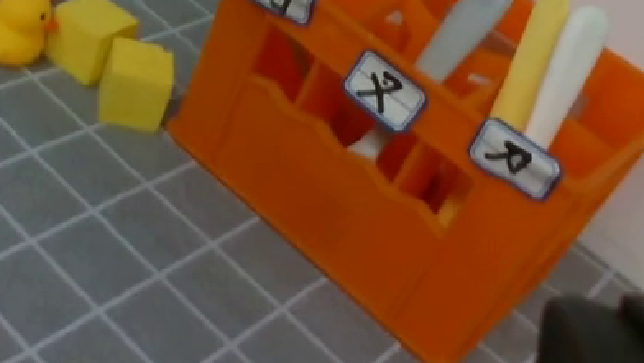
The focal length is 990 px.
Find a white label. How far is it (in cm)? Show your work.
Pixel: (501, 150)
Endpoints: (477, 135), (555, 185)
Size in pixels = sqrt((555 - 477)^2 + (185 - 135)^2) = 93 px
True size: about 3.6 cm
Depth = focal length * true size / size in pixels = 990 * 3.6 / 93 = 38.3 cm
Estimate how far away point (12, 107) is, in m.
0.512
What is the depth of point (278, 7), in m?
0.463
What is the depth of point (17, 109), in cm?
51.3
